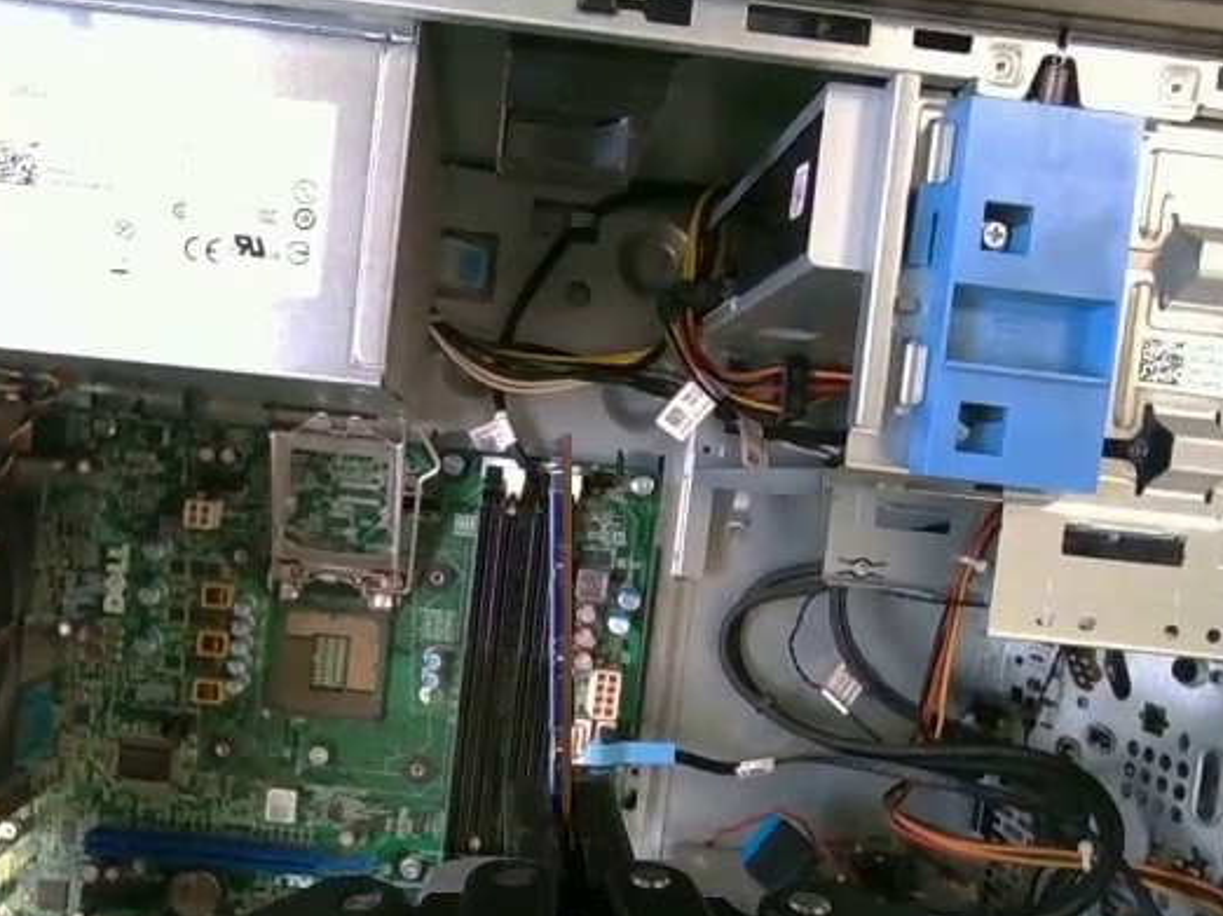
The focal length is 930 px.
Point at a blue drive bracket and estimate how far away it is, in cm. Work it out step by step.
Position in the image: (1025, 279)
Edge pixels: (987, 480), (1036, 104)
Size in pixels = sqrt((1036 - 987)**2 + (480 - 104)**2) = 379 px
Actual size ~ 8.2 cm
Depth = focal length * actual size / size in pixels = 930 * 8.2 / 379 = 20.1 cm
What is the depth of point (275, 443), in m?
0.327
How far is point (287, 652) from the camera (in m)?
0.354
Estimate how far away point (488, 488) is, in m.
0.341
